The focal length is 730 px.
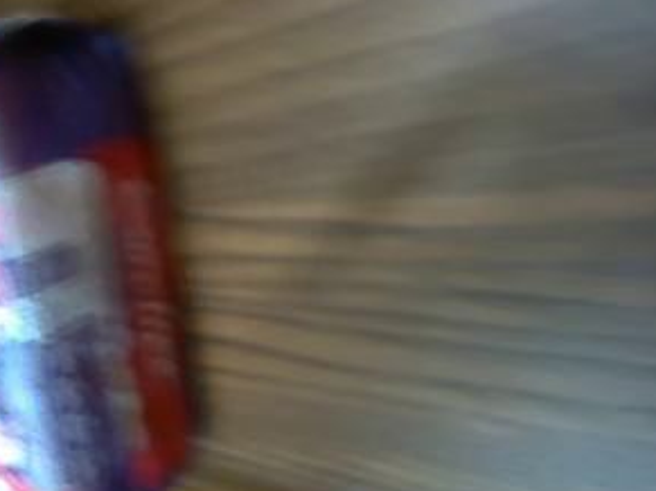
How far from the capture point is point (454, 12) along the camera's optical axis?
0.477 feet

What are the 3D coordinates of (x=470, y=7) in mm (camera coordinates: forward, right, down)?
(144, 25, -43)

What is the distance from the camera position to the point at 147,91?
0.590 feet

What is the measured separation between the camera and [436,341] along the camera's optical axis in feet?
0.556

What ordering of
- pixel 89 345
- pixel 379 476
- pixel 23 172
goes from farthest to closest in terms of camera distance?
pixel 379 476 > pixel 89 345 > pixel 23 172

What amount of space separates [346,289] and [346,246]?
11mm

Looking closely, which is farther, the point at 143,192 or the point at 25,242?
the point at 143,192

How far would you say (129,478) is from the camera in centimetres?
17.8

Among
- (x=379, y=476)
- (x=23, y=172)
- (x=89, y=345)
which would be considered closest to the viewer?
(x=23, y=172)

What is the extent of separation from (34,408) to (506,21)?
0.398ft

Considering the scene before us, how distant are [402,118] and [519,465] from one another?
0.081m

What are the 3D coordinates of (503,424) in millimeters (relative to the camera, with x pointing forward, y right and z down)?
(169, 37, 40)

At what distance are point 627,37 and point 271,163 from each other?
2.91 inches

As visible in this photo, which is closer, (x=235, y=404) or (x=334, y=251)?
(x=334, y=251)

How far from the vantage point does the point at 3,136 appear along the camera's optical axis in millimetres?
136

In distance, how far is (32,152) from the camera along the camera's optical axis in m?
0.142

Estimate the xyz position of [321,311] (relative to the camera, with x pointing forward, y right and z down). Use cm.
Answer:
(18.0, -0.2, 1.6)

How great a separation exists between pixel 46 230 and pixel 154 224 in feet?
0.126

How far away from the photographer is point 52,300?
0.150 m

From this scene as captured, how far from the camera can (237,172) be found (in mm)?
177

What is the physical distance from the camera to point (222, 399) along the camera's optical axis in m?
0.204

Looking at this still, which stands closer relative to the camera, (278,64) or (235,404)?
(278,64)

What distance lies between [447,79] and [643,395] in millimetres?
72
